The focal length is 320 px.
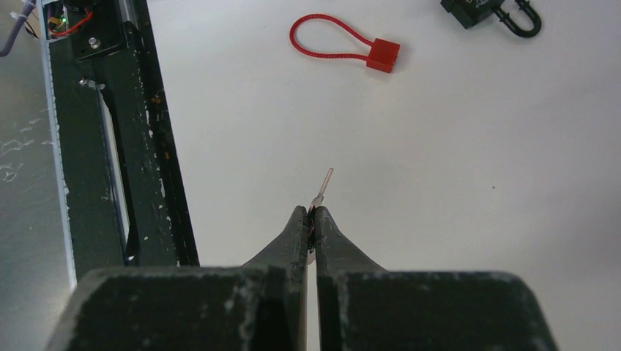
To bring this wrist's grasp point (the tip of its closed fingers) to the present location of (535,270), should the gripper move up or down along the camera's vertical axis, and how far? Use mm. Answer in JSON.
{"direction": "down", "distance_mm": 79}

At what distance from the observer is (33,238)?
0.372 metres

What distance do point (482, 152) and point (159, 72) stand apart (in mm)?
417

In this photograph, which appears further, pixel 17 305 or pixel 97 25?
pixel 97 25

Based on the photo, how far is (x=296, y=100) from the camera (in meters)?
0.386

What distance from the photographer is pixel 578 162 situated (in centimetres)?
33.9

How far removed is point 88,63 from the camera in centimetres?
41.9

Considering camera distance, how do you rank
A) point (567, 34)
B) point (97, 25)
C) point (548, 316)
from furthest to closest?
point (97, 25), point (567, 34), point (548, 316)

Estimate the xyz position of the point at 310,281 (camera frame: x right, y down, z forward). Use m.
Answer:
(-0.001, 0.036, 0.106)

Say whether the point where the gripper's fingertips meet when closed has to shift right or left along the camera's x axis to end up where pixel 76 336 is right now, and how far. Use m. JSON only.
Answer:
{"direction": "left", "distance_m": 0.023}

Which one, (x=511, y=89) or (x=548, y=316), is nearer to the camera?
(x=548, y=316)

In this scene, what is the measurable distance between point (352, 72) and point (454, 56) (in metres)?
0.124

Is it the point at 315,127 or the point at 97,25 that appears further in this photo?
the point at 97,25

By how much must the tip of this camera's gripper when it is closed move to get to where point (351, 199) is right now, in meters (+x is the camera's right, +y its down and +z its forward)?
(0.043, 0.009, 0.203)

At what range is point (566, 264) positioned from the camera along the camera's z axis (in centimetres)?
31.8

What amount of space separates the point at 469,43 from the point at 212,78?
32.4cm

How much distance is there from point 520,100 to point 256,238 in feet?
1.119

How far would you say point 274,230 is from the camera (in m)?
0.354

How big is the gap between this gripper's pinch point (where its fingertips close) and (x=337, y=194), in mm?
208

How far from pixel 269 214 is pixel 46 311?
0.273m

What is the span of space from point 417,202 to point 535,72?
213mm

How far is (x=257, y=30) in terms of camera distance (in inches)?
16.33

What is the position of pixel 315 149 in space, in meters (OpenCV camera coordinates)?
(0.003, -0.031, 0.370)

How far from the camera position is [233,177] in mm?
372

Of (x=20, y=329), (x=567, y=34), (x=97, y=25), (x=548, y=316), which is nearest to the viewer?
(x=548, y=316)

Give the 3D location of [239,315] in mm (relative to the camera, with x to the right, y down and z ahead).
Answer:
(-8, 14, 32)

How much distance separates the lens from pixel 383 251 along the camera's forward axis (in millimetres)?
337
